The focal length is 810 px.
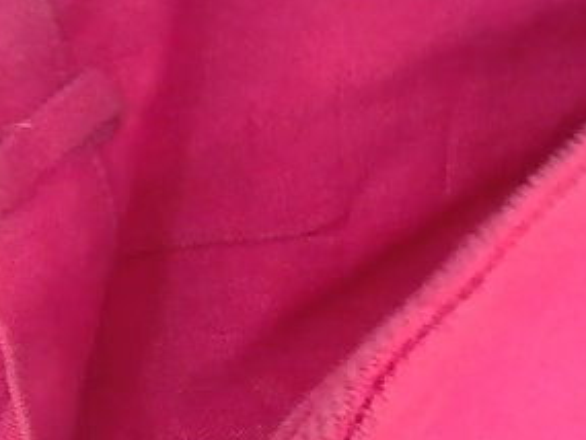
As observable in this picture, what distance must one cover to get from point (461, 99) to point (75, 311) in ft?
0.369

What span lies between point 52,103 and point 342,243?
0.083 m

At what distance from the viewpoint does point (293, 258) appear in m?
0.219

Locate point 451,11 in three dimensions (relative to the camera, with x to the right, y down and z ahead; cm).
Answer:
(3.9, -5.1, 21.2)

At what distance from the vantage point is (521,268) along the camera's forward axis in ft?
0.708

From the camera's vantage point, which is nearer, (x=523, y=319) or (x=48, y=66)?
(x=48, y=66)

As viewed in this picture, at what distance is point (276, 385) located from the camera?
22.4 centimetres

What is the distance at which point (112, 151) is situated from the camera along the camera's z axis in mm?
200

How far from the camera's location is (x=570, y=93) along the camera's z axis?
0.220 m

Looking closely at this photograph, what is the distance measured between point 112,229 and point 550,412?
13.2 cm

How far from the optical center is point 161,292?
0.711ft

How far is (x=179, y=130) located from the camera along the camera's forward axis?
0.685 feet

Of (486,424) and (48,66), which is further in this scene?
(486,424)

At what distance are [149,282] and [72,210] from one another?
35 millimetres

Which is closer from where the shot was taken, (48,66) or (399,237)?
(48,66)

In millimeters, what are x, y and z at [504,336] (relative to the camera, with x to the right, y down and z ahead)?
(57, 32, 219)

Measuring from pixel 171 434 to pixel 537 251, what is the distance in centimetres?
11.2

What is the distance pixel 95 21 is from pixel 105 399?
10.1cm

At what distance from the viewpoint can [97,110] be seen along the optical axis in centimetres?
19.2

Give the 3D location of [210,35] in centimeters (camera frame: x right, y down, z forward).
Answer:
(-2.1, -4.5, 20.6)

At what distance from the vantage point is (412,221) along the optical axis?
0.221 metres
